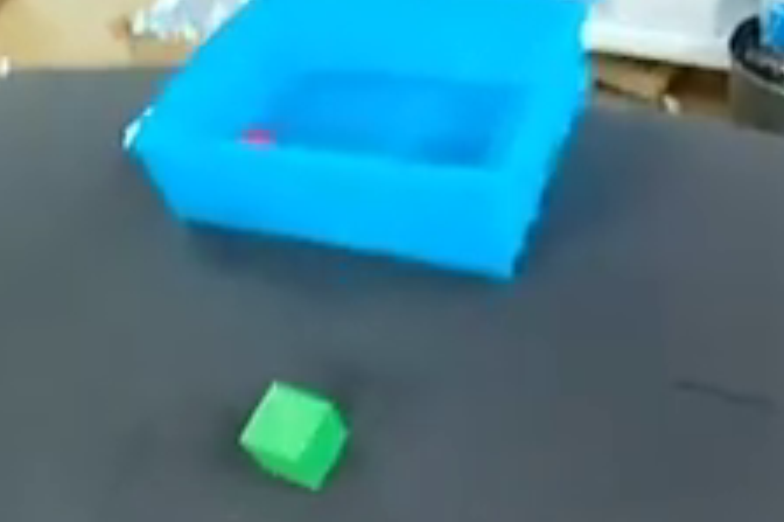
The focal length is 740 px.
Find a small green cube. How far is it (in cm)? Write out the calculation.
Location: (292, 432)
Opposite edges: (253, 413), (337, 455)
Apparent span = √((337 - 253)² + (455 - 413)²) = 94 px
Actual span ≈ 4.0 cm
Distance = focal length × actual span / apparent span = 740 × 4.0 / 94 = 31.5 cm
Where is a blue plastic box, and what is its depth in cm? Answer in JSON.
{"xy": [362, 117], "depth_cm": 45.6}
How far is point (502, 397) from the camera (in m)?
0.327
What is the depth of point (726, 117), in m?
1.374
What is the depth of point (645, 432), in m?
0.302
